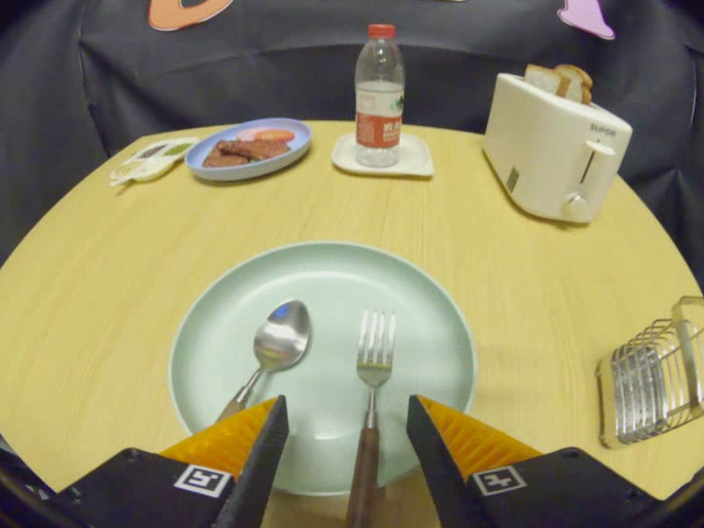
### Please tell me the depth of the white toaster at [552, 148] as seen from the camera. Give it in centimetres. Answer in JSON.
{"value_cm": 24.3}

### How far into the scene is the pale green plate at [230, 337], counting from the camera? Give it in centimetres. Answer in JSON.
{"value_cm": 20.7}

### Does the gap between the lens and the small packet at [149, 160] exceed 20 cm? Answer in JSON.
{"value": true}

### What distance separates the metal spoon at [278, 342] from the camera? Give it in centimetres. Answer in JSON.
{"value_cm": 20.0}

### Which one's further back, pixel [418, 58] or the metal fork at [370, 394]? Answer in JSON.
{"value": "pixel [418, 58]"}

